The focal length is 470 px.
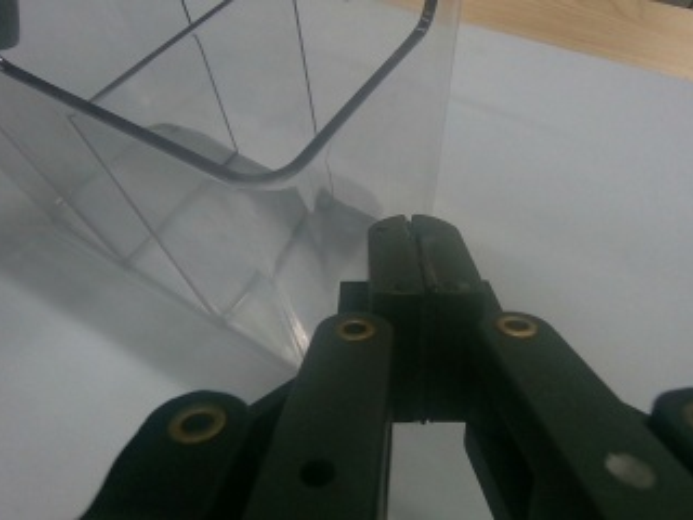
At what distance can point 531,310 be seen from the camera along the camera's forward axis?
0.464 feet

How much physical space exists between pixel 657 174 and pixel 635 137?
0.064ft

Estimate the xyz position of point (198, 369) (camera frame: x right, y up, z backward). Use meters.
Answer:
(-0.043, -0.032, -0.141)

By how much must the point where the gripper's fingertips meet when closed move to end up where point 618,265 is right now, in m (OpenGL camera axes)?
(0.073, 0.005, -0.037)

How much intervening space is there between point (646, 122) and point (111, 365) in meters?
0.213

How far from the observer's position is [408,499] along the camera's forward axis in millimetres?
116

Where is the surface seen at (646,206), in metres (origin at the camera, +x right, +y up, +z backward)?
(0.106, 0.019, -0.160)

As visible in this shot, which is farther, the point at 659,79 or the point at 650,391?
the point at 659,79

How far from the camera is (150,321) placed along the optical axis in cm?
15.1

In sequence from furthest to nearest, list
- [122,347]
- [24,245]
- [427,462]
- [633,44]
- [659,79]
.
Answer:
[633,44]
[659,79]
[24,245]
[122,347]
[427,462]

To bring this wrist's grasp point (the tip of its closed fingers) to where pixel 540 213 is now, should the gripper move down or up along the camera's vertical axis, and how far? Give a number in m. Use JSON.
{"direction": "up", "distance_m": 0.023}

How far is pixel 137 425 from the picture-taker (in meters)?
0.133

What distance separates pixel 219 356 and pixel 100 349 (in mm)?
37

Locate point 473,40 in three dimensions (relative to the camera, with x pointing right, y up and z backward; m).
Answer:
(0.060, 0.104, -0.219)

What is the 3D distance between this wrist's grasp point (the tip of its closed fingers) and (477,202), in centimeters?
6.9

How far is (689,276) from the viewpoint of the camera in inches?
5.65

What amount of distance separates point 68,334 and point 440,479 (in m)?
0.119

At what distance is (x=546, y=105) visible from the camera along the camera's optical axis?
192 millimetres

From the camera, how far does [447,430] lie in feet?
0.407

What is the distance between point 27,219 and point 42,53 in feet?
0.193

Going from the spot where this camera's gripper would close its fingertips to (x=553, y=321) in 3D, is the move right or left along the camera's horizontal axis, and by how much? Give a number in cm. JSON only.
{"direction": "right", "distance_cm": 4.7}

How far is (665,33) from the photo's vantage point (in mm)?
246

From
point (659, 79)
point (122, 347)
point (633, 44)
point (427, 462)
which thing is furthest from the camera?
point (633, 44)

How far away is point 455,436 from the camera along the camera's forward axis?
0.123 m

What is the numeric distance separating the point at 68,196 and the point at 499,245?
0.136 metres

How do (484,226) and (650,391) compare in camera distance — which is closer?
(650,391)

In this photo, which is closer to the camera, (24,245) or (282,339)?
(282,339)
